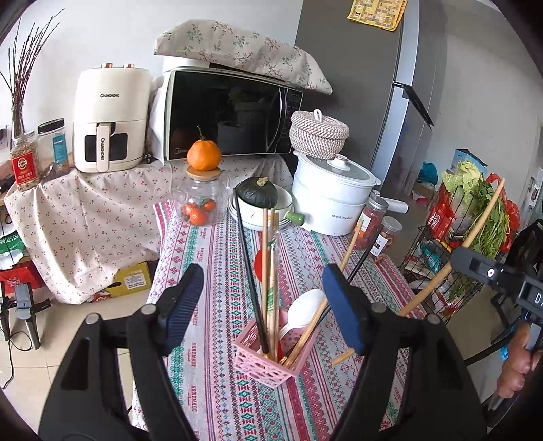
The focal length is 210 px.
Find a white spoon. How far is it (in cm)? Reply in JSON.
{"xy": [302, 310], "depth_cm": 21.3}
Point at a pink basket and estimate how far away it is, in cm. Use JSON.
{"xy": [249, 362], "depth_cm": 19.9}
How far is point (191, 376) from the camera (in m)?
0.21
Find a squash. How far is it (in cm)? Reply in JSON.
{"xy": [257, 192], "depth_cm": 48.6}
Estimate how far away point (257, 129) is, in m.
0.62
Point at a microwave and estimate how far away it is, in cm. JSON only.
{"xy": [238, 109], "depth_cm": 54.3}
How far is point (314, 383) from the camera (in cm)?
22.3
